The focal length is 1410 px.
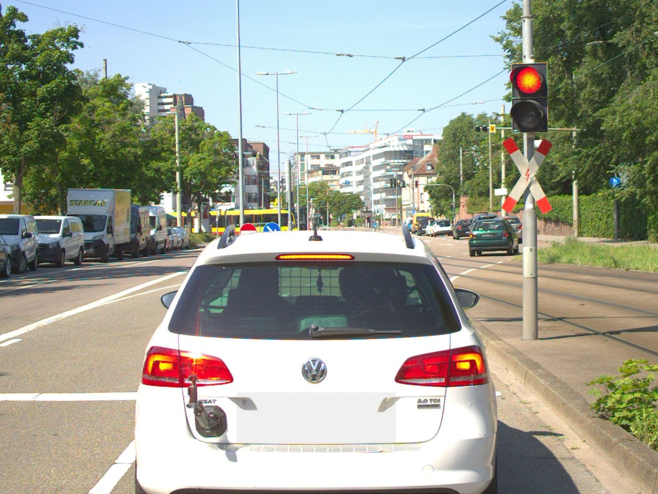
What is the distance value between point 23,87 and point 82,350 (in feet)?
138

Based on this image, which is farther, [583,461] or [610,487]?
[583,461]

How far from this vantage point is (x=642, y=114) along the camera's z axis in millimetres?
53727

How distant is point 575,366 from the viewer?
511 inches

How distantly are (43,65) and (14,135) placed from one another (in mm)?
11851

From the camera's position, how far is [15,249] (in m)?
41.5

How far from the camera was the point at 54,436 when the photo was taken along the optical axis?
32.7ft

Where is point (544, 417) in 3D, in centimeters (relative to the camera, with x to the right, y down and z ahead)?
(166, 130, 1082)

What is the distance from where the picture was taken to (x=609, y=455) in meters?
8.99

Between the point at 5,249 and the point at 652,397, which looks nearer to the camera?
the point at 652,397

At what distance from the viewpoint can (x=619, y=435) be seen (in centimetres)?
912

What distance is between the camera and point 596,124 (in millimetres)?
60297

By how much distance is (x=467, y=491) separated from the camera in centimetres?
623

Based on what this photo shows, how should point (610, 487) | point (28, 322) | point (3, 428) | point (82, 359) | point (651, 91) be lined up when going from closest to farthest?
1. point (610, 487)
2. point (3, 428)
3. point (82, 359)
4. point (28, 322)
5. point (651, 91)

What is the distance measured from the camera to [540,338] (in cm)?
1532

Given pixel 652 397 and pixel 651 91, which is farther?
pixel 651 91

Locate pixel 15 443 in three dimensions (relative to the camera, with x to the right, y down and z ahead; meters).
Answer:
(-2.15, 1.33, 9.70)

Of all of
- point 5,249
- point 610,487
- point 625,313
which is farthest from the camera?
point 5,249

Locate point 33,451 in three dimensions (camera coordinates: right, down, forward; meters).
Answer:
(-1.95, 1.34, 9.32)

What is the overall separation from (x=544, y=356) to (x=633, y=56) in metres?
46.7

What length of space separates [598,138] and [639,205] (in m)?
6.84

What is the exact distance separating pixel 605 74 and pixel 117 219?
22009 millimetres

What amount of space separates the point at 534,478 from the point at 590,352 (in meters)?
6.11
